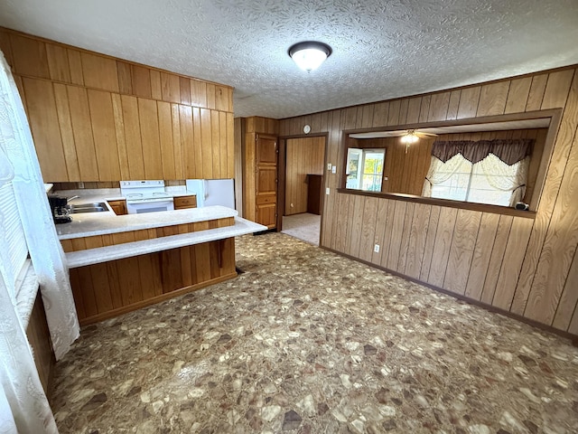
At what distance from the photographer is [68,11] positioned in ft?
4.66

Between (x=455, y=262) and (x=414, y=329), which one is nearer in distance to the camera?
(x=414, y=329)

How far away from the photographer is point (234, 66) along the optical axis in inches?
85.9

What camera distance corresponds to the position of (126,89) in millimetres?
2160

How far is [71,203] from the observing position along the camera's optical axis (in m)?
3.46

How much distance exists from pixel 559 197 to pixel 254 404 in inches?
120

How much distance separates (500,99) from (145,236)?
3723 mm

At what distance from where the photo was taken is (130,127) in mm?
2225

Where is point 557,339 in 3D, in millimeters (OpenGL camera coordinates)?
(2461, -1121, -2232)

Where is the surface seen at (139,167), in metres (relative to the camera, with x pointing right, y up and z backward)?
(-1.43, 0.47, -2.33)

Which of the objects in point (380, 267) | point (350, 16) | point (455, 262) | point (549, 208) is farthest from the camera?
point (380, 267)

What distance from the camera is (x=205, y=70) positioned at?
229 cm

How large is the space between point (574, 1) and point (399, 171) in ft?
16.3

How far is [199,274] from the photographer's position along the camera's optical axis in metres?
2.92

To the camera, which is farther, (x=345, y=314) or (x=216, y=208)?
(x=216, y=208)

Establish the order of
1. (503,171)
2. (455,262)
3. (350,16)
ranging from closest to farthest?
(350,16) → (455,262) → (503,171)

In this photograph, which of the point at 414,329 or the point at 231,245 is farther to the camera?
the point at 231,245

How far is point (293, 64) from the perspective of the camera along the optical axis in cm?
211

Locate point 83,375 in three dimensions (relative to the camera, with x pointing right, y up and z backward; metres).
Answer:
(-1.45, -1.12, -1.72)

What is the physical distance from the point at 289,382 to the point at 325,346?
1.53 ft

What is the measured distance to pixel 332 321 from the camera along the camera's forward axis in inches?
93.8

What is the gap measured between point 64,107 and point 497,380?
387 centimetres

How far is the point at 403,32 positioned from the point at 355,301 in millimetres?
2432
